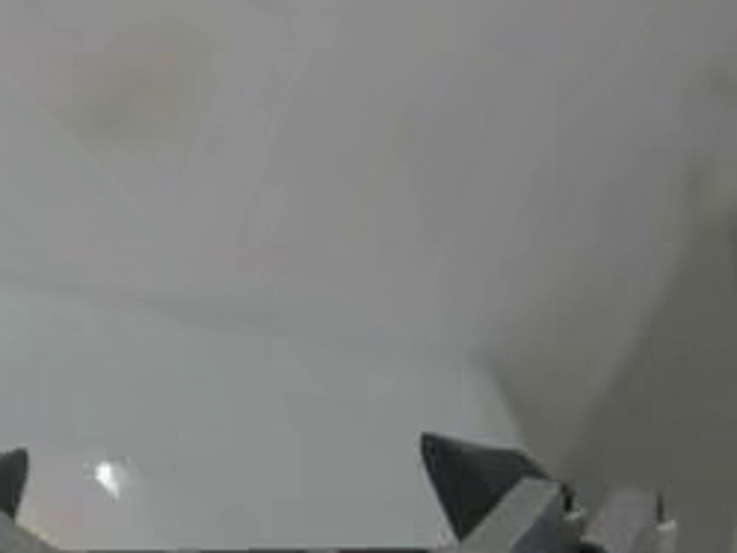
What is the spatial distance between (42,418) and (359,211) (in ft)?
0.781

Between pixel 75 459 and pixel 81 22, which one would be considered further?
pixel 81 22

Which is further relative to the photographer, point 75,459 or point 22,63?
point 22,63

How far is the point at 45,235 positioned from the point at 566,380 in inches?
14.35

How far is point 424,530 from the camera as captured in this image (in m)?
0.535

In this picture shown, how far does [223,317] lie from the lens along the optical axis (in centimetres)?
66.1

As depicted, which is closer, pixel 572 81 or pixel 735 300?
pixel 572 81

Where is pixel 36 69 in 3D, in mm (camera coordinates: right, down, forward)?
(-206, -129, 576)

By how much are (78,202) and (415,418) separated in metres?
0.257

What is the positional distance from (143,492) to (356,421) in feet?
0.531

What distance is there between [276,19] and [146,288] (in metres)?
0.200

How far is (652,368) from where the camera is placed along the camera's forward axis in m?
0.698

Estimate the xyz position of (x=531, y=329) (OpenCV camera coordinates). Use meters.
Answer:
(0.103, 0.034, 0.679)

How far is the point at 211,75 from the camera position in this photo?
58.7 centimetres

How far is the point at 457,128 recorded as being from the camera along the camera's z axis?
2.017 feet

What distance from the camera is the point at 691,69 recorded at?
0.610 meters

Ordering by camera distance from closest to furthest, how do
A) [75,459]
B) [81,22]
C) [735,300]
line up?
[75,459] < [81,22] < [735,300]

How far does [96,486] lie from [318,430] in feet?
0.496

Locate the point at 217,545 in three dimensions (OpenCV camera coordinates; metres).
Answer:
(-0.075, 0.132, 0.478)

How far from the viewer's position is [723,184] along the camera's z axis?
0.644m

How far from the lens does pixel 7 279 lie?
63.8 cm

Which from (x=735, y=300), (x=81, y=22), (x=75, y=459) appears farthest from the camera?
(x=735, y=300)

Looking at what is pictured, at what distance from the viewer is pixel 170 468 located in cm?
51.8
